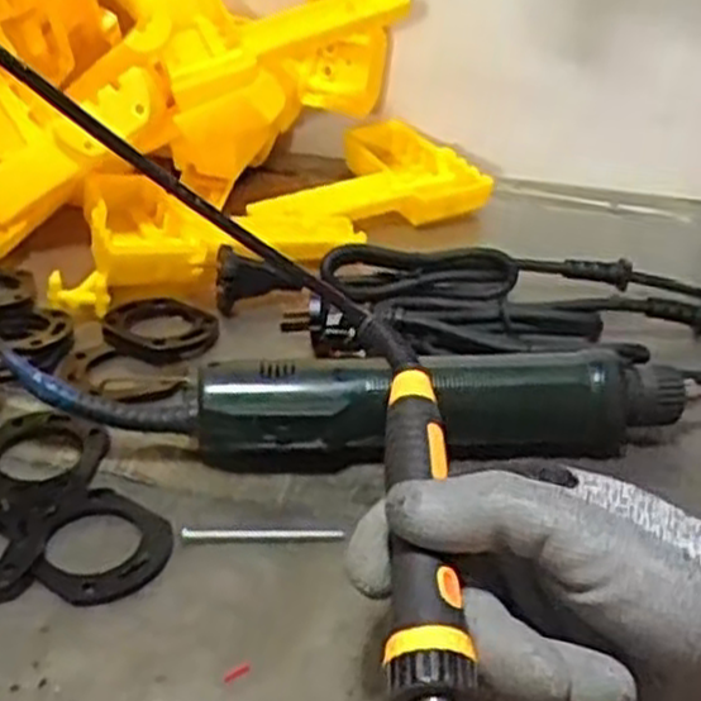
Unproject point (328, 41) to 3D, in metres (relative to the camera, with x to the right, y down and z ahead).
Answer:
(-0.015, -0.206, 0.653)

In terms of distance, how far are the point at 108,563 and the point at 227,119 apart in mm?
309

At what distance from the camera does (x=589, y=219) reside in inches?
25.87

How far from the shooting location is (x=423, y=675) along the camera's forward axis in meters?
0.250

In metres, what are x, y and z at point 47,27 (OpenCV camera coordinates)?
(-0.186, -0.198, 0.600)

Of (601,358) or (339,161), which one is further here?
(339,161)

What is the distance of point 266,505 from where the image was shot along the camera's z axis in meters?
0.393

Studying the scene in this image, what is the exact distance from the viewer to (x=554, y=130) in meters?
0.783

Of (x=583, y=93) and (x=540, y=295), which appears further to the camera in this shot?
(x=583, y=93)

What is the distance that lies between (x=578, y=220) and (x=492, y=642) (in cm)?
44.7

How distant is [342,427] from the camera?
399 millimetres

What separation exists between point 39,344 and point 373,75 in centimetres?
33.1

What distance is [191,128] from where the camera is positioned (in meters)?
0.589

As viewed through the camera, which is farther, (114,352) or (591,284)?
(591,284)

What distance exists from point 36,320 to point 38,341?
2.7 centimetres

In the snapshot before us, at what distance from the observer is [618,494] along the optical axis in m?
0.274

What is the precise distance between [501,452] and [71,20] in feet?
1.289

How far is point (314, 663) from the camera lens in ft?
1.064

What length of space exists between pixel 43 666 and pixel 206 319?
220mm

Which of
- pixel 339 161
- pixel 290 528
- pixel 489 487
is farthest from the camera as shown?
pixel 339 161

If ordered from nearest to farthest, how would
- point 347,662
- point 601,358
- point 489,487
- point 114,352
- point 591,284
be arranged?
point 489,487
point 347,662
point 601,358
point 114,352
point 591,284

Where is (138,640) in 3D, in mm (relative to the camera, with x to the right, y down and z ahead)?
(-73, 100, 330)

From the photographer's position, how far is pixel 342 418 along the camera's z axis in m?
0.398
